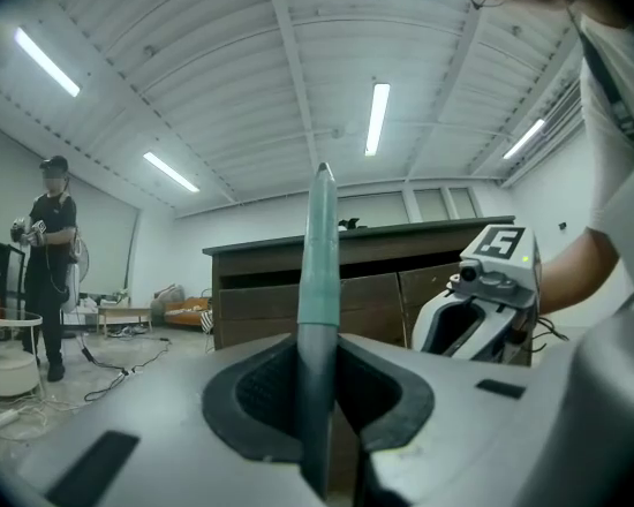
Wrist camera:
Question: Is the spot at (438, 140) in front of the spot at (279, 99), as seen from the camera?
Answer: No.

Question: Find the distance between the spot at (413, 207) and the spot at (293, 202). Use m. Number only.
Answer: 2.67

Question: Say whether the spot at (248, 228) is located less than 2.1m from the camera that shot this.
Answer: No.

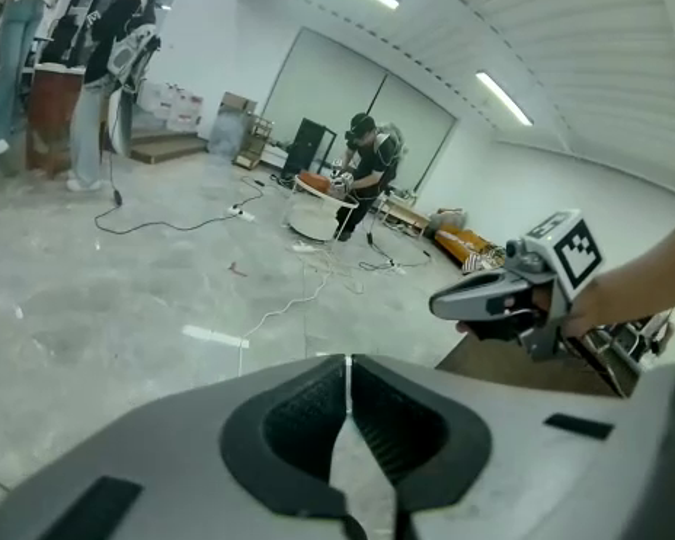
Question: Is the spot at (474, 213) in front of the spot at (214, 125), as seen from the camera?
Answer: No.

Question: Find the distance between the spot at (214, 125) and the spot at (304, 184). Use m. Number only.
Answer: 2.50

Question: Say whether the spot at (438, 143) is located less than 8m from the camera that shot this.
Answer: Yes.

